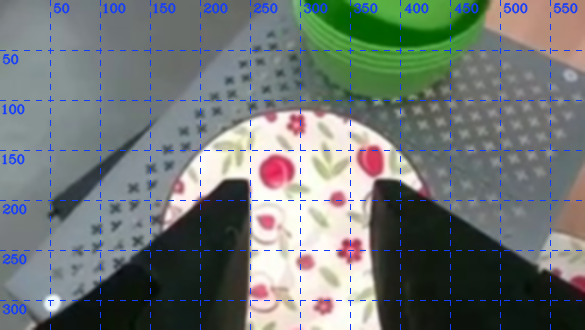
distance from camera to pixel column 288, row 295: 13 inches
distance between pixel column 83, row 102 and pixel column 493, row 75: 52 inches
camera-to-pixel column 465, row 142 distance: 17 inches
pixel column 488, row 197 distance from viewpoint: 16 inches
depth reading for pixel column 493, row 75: 18 inches
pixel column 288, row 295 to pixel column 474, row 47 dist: 9 inches
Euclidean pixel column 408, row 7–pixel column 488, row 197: 5 inches
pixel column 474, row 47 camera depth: 18 inches
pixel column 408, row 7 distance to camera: 15 inches
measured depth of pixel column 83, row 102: 64 inches
